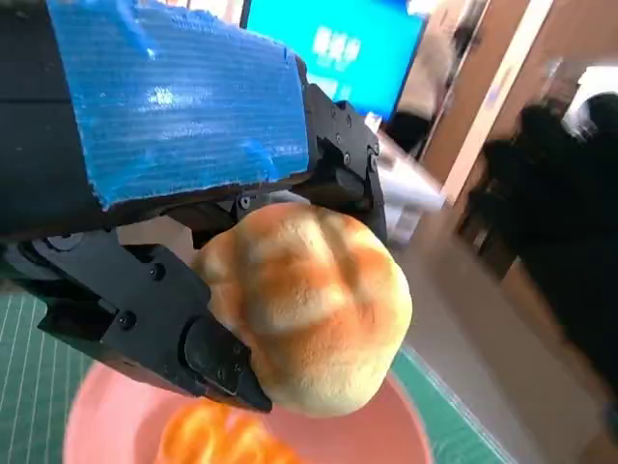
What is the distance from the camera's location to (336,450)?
0.25 m

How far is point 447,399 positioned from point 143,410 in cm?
28.5

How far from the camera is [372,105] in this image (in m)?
1.27

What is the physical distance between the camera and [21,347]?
0.32 meters

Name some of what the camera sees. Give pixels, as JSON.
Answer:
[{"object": "bowl", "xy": [406, 441]}, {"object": "roll", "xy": [309, 309]}]

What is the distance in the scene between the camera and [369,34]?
1.15 metres

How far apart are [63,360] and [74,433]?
187mm

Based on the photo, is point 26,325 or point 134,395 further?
point 26,325

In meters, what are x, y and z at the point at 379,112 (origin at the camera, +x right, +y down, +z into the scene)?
(0.245, -0.418, 1.298)

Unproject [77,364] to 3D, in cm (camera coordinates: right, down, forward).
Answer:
(-19.4, 11.0, 31.7)

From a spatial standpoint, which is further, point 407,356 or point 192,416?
point 407,356

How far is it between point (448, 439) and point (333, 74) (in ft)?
3.51

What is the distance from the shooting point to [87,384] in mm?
186

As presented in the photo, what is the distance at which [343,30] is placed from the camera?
1.11m

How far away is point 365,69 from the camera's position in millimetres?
1200

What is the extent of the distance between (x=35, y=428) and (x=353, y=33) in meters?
1.19

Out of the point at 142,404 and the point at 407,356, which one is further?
the point at 407,356

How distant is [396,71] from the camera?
4.117 feet
